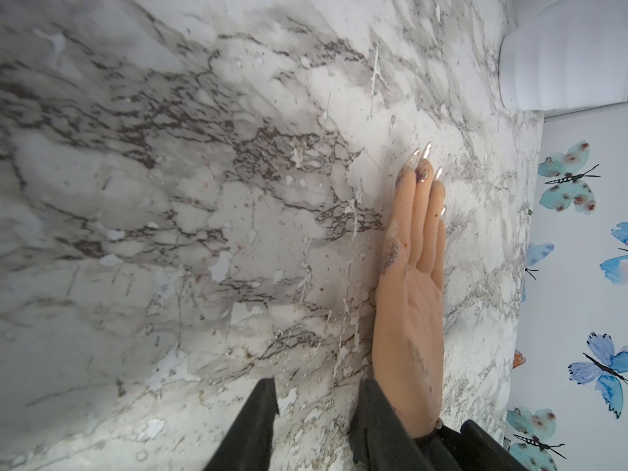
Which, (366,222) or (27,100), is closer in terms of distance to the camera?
(27,100)

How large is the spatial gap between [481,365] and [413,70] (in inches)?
16.16

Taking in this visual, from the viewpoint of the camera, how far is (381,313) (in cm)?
16.5

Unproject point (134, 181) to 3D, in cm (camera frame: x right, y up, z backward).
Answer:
(-6.4, 1.8, -9.4)

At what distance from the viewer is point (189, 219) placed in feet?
0.353

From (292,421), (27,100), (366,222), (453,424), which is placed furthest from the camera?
(453,424)

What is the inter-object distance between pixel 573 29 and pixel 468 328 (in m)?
0.351

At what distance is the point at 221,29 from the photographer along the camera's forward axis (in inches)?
4.37

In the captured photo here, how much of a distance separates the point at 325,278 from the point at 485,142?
316 millimetres

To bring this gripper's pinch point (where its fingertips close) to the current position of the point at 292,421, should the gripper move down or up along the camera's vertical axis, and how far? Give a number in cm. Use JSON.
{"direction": "down", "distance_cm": 4.9}

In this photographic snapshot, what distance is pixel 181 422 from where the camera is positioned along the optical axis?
4.35 inches

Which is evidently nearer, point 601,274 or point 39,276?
point 39,276

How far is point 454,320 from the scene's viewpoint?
0.314m

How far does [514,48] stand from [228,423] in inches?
19.21

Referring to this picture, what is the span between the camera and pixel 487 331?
41.8cm

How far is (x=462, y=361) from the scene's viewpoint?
0.348 metres

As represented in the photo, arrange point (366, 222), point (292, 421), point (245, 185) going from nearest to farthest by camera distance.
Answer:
1. point (245, 185)
2. point (292, 421)
3. point (366, 222)

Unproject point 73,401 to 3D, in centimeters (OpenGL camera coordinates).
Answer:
(-8.0, -5.2, -8.7)

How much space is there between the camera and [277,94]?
0.131 metres

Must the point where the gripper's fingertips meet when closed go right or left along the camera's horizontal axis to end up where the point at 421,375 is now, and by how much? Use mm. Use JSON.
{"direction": "right", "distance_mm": 65}

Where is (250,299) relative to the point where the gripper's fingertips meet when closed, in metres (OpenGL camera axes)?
(-0.032, 0.023, -0.034)

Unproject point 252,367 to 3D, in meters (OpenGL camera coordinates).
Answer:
(-0.031, -0.063, -0.132)

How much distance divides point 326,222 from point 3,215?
0.128 m

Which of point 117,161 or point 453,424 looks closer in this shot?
point 117,161

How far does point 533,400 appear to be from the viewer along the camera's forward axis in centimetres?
60.5

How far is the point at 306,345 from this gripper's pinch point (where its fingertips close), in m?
0.062

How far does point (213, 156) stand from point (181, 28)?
0.144ft
